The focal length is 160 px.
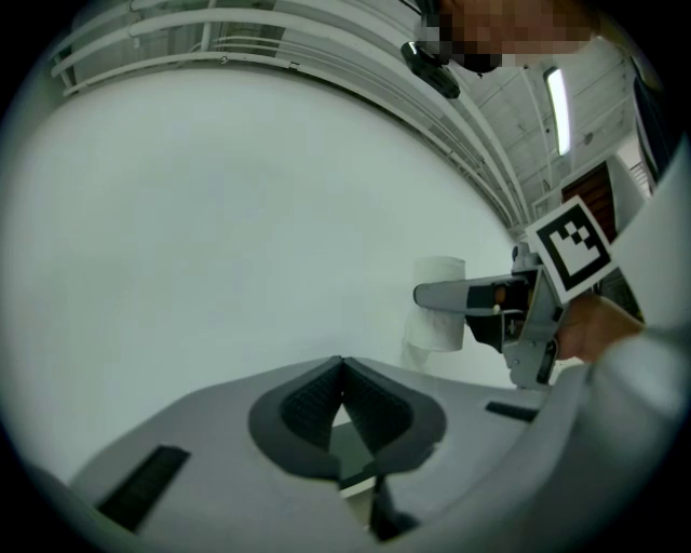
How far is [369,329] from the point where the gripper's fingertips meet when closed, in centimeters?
15.7

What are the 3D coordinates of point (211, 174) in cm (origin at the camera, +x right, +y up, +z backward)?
(-23.1, 17.5, -20.4)

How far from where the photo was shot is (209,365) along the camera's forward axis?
143mm

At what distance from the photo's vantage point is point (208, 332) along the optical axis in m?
0.154

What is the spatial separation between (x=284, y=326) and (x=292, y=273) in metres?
0.074

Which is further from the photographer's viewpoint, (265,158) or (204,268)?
(265,158)

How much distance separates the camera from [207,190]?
19.5 cm

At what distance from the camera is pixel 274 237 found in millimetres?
229

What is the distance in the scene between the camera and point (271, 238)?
226 millimetres

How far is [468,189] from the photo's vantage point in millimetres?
1166

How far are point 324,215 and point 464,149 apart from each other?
1.819 meters

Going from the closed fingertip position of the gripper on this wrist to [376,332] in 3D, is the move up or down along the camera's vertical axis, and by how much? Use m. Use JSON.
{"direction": "down", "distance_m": 0.041}

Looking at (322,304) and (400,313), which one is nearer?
(322,304)

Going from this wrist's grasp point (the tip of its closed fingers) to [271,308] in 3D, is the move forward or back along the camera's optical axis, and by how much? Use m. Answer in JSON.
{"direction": "forward", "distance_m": 0.089}

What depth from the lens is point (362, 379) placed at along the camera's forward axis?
78 millimetres

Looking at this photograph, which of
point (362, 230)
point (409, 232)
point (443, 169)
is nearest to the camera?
point (362, 230)

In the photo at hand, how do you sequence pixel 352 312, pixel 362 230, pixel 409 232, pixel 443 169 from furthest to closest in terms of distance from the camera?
pixel 443 169
pixel 409 232
pixel 362 230
pixel 352 312

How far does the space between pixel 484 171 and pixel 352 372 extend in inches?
91.94

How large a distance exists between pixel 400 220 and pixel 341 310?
0.962ft

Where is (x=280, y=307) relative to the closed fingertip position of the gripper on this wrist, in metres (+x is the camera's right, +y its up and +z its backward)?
(-0.095, 0.013, -0.094)

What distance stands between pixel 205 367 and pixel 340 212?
32.6cm

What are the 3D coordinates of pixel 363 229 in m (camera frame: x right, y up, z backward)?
(0.035, 0.096, -0.323)

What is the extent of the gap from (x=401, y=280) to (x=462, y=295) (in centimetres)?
19.3

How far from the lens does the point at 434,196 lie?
617mm

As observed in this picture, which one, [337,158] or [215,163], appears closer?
[215,163]

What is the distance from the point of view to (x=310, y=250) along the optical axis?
0.252 m

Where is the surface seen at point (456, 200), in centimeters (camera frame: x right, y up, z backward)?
(63.4, 44.0, -78.5)
